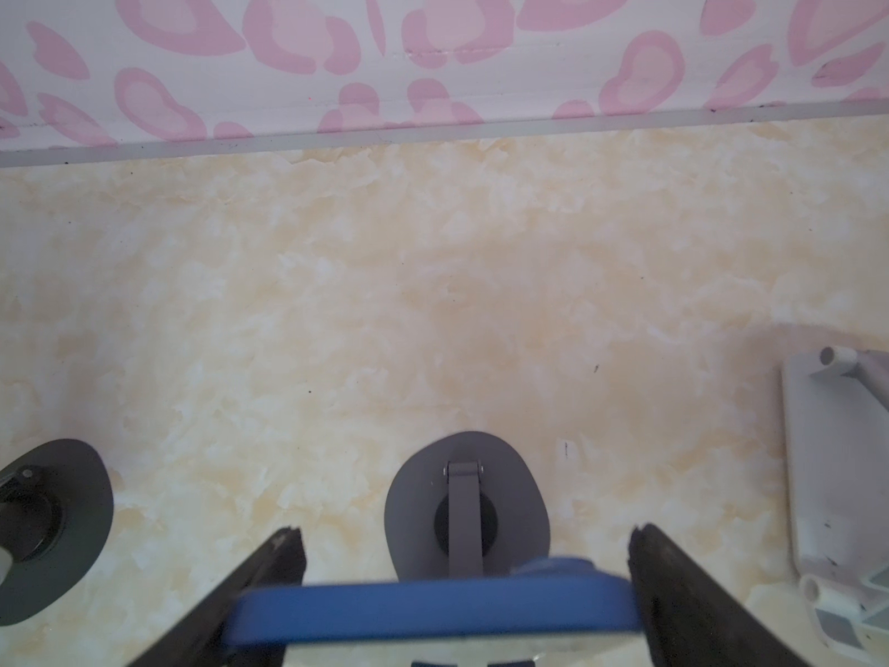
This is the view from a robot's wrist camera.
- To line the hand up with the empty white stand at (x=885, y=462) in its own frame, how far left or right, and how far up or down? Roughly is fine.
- Right: 21 centimetres and down: 5 centimetres.
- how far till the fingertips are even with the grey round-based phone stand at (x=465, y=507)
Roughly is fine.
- 7 centimetres.
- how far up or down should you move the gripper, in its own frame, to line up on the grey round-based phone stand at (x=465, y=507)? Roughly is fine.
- Down: 7 centimetres.
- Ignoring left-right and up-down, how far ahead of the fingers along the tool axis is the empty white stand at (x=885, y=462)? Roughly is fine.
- 7 centimetres.
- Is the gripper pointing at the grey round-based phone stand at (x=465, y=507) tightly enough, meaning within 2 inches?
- No.
